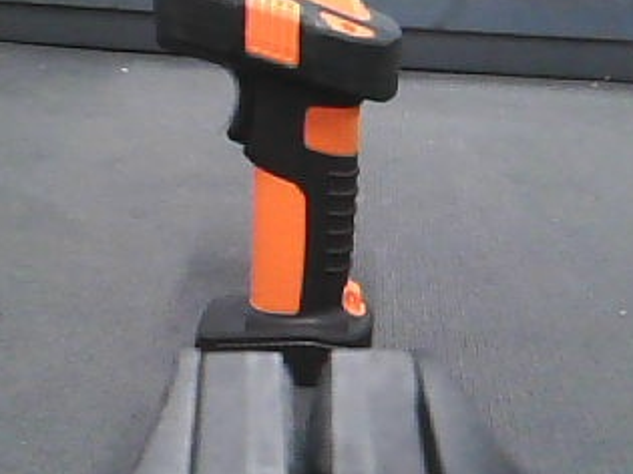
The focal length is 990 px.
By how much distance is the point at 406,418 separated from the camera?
0.327ft

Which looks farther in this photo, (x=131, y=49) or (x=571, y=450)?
(x=131, y=49)

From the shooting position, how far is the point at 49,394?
427 mm

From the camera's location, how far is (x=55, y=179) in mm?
642

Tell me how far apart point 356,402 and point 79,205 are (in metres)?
0.527

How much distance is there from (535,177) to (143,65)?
39.1 centimetres

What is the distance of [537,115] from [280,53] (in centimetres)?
49.5

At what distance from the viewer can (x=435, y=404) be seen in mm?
103

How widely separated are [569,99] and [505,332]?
43.2 cm

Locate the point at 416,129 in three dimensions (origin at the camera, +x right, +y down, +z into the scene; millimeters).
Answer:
(79, -84, 774)

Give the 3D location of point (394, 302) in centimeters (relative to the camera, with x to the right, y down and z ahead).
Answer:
(4.0, 3.4, 51.6)

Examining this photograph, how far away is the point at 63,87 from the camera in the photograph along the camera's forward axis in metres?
0.827

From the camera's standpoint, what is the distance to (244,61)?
374mm

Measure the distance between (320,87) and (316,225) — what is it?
0.211 ft

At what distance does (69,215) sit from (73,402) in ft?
0.638

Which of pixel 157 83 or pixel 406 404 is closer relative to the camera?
pixel 406 404

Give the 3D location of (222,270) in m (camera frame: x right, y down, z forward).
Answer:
(-0.051, 0.018, 0.539)

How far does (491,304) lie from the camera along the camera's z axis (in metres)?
0.517

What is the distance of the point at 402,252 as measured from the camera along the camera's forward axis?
1.871ft

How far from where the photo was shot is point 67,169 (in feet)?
2.159

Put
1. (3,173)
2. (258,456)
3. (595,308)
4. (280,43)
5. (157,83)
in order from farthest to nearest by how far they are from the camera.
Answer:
(157,83) > (3,173) > (595,308) > (280,43) > (258,456)

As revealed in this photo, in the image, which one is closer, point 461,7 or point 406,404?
point 406,404

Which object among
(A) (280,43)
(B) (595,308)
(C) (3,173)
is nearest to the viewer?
(A) (280,43)
